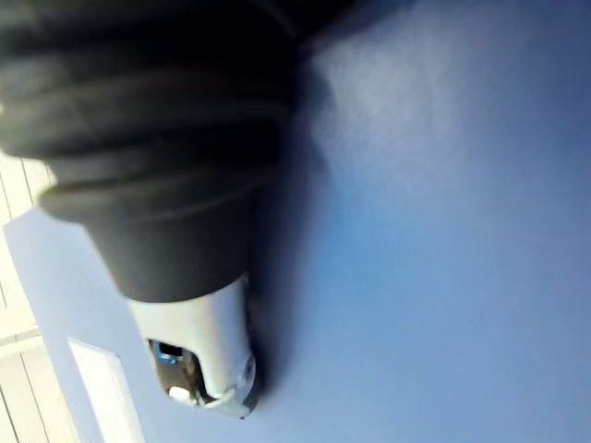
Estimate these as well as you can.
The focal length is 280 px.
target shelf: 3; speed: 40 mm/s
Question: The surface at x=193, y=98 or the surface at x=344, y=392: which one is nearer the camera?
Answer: the surface at x=193, y=98

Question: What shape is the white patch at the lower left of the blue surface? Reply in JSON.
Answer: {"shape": "rectangle"}

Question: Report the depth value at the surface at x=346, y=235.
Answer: around 3.3 inches

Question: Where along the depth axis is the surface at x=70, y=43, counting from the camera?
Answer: around 2.2 inches

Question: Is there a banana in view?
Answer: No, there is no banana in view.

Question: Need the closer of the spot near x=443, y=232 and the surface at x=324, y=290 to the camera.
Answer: the spot near x=443, y=232

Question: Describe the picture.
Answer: A blurry close-up shows a black ribbed part with a silver metal tip against a large blue surface, with a pale, lined area at the left edge.

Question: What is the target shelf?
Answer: The target shelf is 3.

